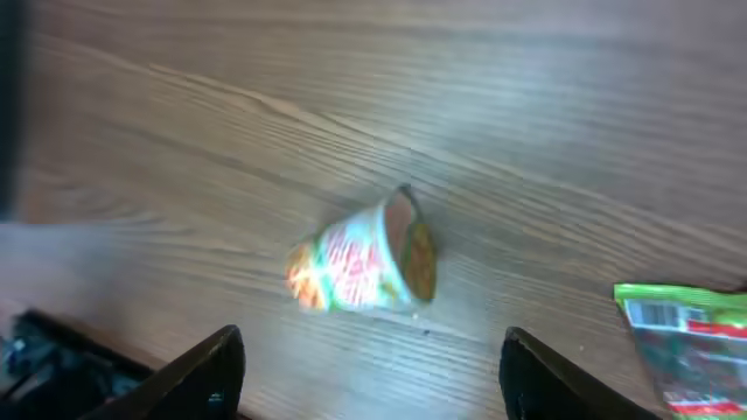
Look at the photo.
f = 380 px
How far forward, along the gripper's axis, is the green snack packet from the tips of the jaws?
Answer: 15.3 centimetres
